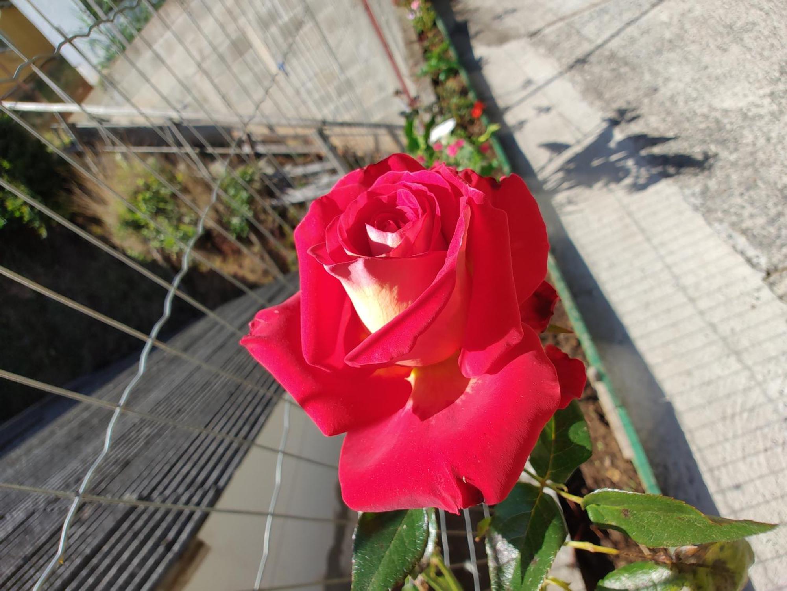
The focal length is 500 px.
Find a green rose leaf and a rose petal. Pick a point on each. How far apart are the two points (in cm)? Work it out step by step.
Green rose leaf: at (662, 520), depth ≈ 16.1 cm
Rose petal: at (454, 440), depth ≈ 14.1 cm
Difference across the image ≈ 7.6 cm
Depth difference = 16.1 - 14.1 = 2.0 cm
Distance = sqrt(difference across the image^2 + depth difference^2) = sqrt(7.6^2 + 2.0^2) = 7.9 cm
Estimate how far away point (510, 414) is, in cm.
13.7
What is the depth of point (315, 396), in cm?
16.0
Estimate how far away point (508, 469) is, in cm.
13.1
